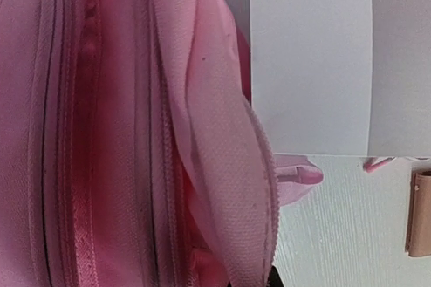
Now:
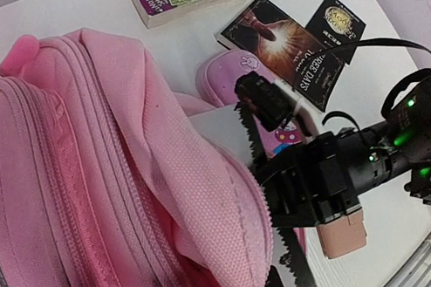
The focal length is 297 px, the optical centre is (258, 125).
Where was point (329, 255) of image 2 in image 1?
[410, 251]
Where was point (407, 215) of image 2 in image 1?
out of view
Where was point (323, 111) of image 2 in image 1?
out of view
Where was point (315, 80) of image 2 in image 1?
out of view
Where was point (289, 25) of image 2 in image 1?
out of view
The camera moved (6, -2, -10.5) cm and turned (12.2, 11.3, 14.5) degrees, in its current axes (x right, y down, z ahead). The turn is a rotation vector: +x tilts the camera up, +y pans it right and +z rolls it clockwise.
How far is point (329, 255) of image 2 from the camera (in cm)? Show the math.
Match in image 1: (410, 251)
Lens distortion: too large to triangulate
Depth ~ 41.6 cm
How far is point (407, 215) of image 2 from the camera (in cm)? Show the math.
Match in image 1: out of view, so can't triangulate
Depth ~ 51.4 cm
